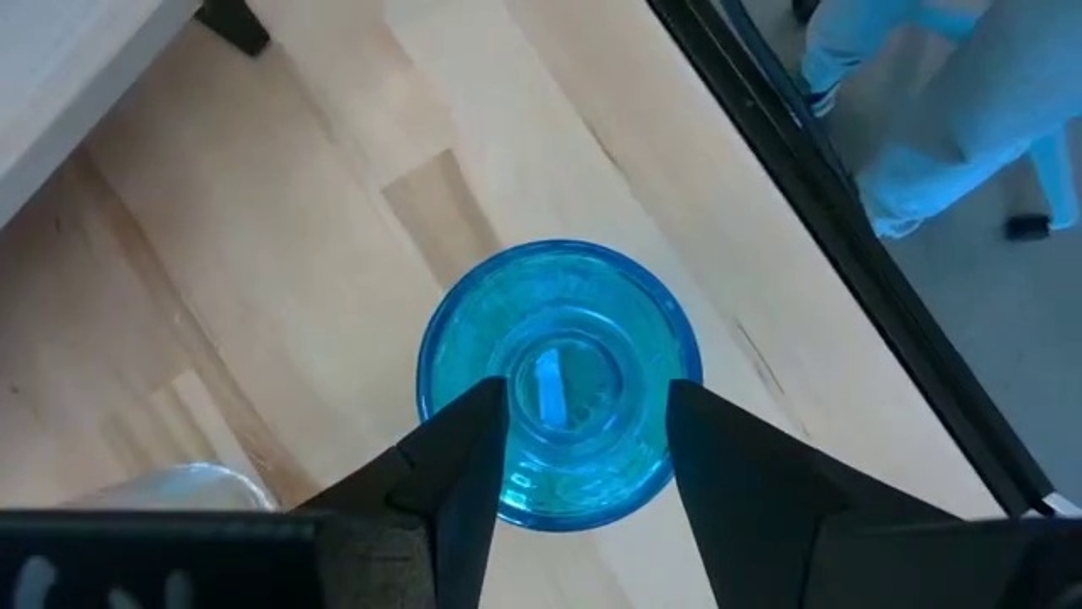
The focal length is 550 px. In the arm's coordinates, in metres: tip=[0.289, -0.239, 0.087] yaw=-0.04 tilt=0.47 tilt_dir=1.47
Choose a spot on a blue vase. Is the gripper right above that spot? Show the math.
Blue vase: pixel (560, 386)
Going straight down, the gripper lands at: (586, 400)
Gap right in the image ≈ -0.006 m
Gap up in the image ≈ 0.004 m
Image right, in the arm's axes = (cos(yaw), sin(yaw)) = (cos(-0.04), sin(-0.04)) = (0.999, -0.040)
Image up, in the arm's axes = (-sin(yaw), cos(yaw)) = (0.040, 0.999)
Move = gap right × image right + gap up × image up = -0.006 × (0.999, -0.040) + 0.004 × (0.040, 0.999) = (-0.006, 0.004) m
New position = tip + move = (0.289, -0.239) + (-0.006, 0.004) = (0.283, -0.235) m
Distance to move = √((-0.006)² + 0.004²) = 0.007 m
Lined up (within 0.02 m)? 0.007 < 0.02, so yes
